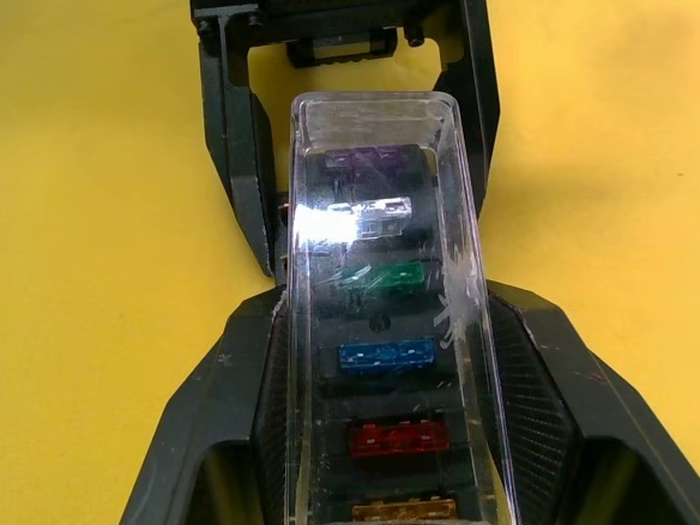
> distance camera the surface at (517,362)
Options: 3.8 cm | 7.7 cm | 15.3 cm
7.7 cm
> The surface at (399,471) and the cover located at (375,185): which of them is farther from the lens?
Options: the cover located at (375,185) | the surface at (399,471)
the cover located at (375,185)
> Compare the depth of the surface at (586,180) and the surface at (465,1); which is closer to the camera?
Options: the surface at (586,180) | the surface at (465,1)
the surface at (465,1)
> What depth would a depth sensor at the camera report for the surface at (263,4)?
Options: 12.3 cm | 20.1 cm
12.3 cm
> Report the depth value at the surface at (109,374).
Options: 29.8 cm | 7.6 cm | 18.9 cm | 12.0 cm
12.0 cm
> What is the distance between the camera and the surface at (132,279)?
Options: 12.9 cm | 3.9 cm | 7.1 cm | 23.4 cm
12.9 cm
